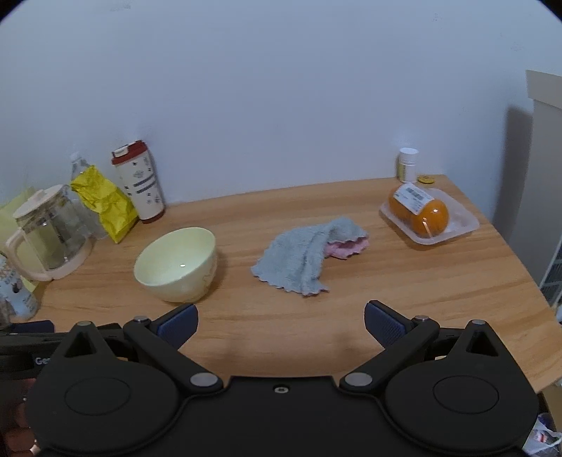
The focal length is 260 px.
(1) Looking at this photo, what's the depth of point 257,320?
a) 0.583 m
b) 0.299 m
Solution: b
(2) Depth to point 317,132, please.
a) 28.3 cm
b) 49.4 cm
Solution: b
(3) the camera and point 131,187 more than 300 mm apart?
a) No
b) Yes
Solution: b
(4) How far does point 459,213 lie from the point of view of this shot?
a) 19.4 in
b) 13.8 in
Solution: b
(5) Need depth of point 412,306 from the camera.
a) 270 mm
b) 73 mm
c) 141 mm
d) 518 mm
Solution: a
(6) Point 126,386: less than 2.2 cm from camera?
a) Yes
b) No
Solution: b
